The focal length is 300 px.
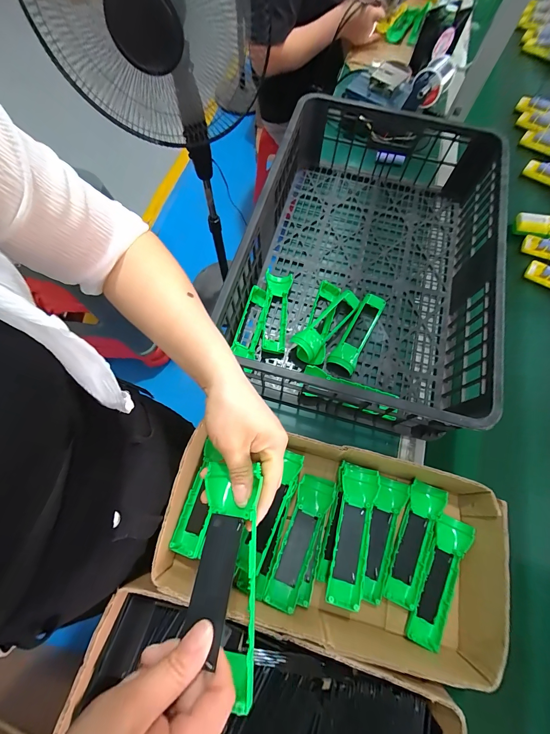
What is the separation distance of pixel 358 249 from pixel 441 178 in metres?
0.247

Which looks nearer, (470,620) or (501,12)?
(470,620)

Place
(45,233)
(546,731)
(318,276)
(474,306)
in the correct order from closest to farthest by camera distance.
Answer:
(45,233)
(474,306)
(318,276)
(546,731)

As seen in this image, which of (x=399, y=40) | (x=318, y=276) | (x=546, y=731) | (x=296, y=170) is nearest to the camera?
(x=318, y=276)

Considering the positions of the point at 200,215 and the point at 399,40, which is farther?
the point at 200,215

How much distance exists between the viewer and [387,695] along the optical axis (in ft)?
1.192

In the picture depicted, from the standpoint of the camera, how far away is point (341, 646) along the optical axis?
353 mm

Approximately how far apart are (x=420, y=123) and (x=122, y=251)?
2.055 ft

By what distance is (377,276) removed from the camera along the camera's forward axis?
1.960 feet

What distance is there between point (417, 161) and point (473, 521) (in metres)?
0.691

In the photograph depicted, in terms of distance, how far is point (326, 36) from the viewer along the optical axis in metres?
0.809

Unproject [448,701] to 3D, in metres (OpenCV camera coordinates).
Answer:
(0.189, 0.365, 0.325)

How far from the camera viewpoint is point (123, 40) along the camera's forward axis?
1.751 feet

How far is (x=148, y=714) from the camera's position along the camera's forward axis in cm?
16.9

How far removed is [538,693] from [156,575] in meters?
2.287

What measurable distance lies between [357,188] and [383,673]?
31.95 inches

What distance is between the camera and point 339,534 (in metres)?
0.399

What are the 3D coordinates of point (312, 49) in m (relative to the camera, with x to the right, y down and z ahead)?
(0.108, -0.921, 0.862)

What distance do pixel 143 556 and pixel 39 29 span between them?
35.22 inches

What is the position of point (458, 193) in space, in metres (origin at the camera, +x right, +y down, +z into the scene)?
(0.398, -0.376, 0.644)

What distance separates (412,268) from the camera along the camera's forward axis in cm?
60.2

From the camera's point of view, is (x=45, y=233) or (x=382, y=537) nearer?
(x=45, y=233)

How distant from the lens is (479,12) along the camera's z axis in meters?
0.901
